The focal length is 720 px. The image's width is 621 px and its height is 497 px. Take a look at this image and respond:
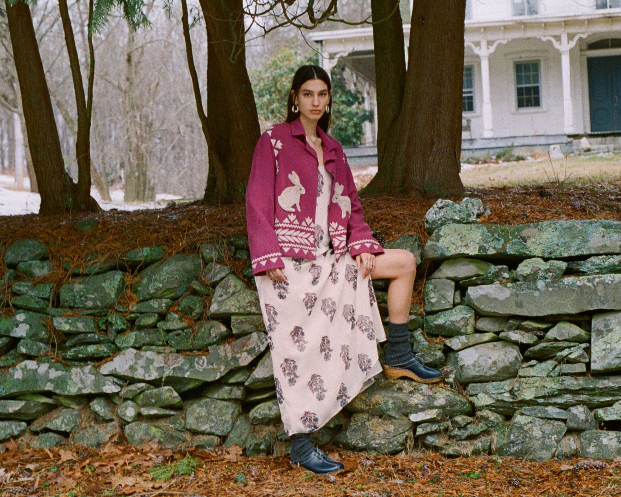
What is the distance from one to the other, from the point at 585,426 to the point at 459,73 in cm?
260

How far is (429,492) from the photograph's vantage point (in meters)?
3.23

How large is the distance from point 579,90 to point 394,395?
50.9 feet

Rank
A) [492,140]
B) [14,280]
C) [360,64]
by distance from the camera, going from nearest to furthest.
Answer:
1. [14,280]
2. [492,140]
3. [360,64]

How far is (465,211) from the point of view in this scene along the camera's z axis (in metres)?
4.09

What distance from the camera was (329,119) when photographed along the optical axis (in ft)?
12.9

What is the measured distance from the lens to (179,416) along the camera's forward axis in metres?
4.01

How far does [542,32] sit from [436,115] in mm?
12675

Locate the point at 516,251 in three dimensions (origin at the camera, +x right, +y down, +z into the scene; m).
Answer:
(1.12, 0.02, 3.86)

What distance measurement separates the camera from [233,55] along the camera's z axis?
5122 millimetres

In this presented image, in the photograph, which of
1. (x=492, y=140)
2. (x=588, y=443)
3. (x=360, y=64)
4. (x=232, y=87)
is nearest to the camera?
(x=588, y=443)

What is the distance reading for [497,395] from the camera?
3.72 meters

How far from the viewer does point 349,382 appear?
3647 millimetres

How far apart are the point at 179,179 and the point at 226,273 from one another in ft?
91.0

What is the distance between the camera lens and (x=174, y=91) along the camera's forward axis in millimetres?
26048

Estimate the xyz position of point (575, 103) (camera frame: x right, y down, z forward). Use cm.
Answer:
(641, -350, 1713)

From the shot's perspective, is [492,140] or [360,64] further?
[360,64]

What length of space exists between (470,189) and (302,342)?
2976 millimetres

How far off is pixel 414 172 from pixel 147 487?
2.80 meters

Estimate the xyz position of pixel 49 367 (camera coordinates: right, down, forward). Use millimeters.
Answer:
(-1488, 681, 4133)

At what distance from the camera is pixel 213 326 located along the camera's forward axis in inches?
159

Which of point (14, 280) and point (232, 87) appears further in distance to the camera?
point (232, 87)

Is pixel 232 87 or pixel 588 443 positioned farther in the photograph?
pixel 232 87
